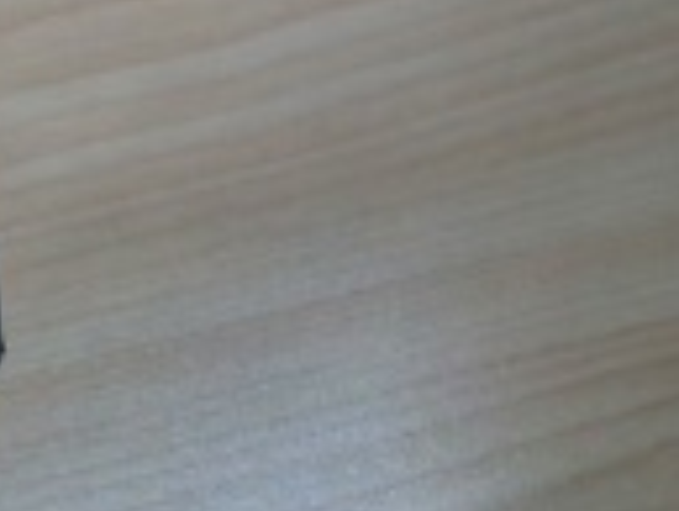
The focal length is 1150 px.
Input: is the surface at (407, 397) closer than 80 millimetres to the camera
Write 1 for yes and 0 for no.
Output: 0
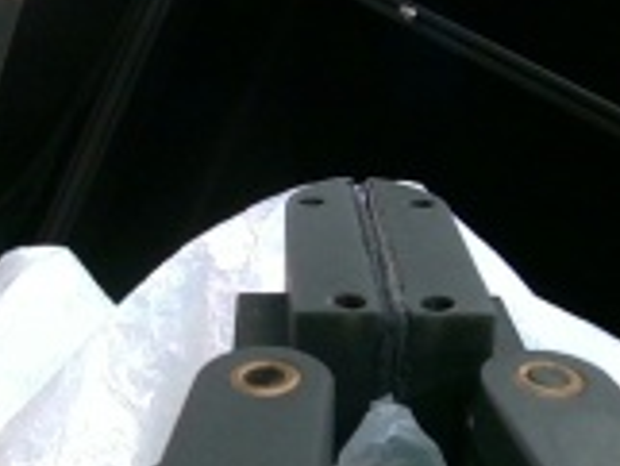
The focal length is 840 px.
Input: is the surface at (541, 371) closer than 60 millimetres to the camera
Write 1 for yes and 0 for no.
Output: 0
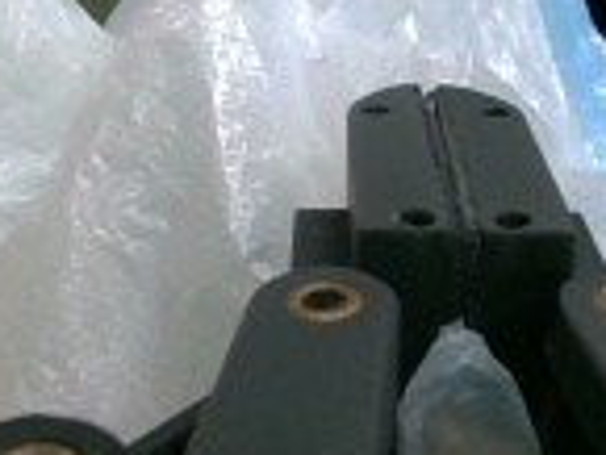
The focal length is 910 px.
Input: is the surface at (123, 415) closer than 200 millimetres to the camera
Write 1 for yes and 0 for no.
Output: 1
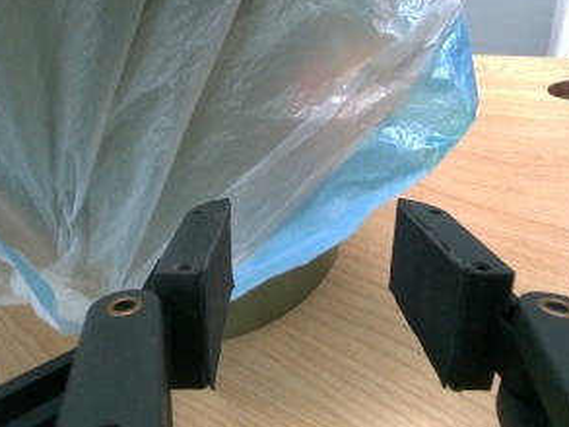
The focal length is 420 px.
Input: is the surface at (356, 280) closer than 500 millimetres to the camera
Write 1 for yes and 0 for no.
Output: 1
